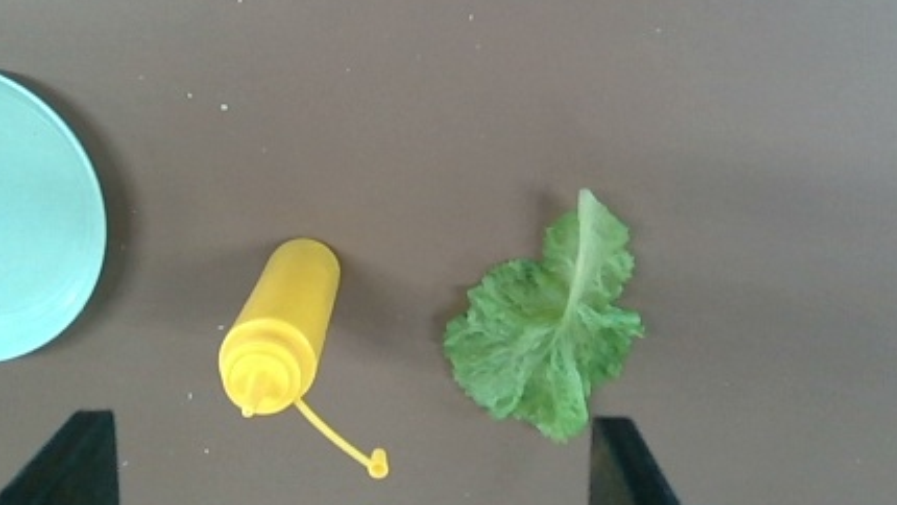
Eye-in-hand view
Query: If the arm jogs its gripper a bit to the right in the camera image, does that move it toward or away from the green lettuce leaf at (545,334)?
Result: toward
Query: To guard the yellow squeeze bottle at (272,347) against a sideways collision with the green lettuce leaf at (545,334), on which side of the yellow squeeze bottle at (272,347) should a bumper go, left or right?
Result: right
